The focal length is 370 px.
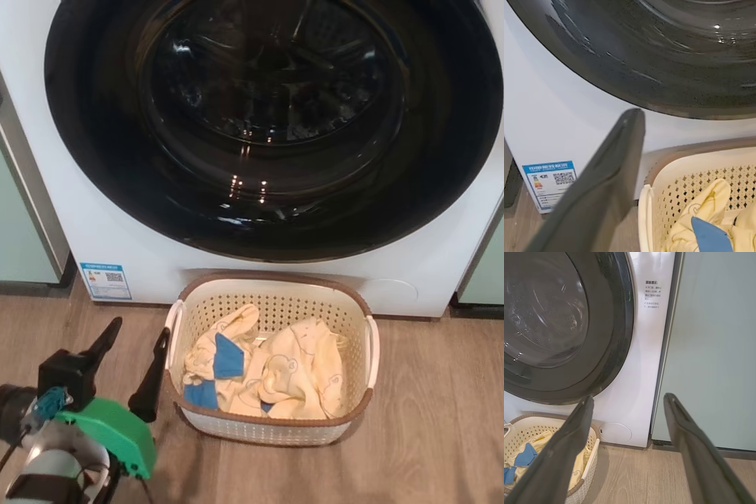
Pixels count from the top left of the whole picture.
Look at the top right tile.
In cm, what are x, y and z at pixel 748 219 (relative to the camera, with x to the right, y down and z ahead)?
(16.6, 13.4, 52.1)

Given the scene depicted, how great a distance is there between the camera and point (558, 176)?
0.579 metres

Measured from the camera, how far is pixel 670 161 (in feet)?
1.729

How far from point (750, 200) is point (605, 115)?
0.262 meters

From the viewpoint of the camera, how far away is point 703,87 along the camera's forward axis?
0.414m

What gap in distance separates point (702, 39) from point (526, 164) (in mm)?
305

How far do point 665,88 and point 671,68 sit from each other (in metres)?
0.024

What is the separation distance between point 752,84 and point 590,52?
0.606 feet

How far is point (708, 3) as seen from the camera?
1.267 feet

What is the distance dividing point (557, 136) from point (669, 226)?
0.647 feet

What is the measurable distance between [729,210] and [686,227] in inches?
3.04

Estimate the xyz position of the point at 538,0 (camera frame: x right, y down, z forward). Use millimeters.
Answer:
(-81, -112, 339)

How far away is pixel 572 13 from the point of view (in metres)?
0.357

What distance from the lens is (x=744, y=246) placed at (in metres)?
0.497

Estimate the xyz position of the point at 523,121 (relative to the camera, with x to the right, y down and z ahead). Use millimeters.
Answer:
(-128, -7, 493)

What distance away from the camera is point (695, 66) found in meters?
0.402

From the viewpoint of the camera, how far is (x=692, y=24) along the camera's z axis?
39.3 centimetres

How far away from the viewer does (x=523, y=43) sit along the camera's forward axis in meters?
0.408
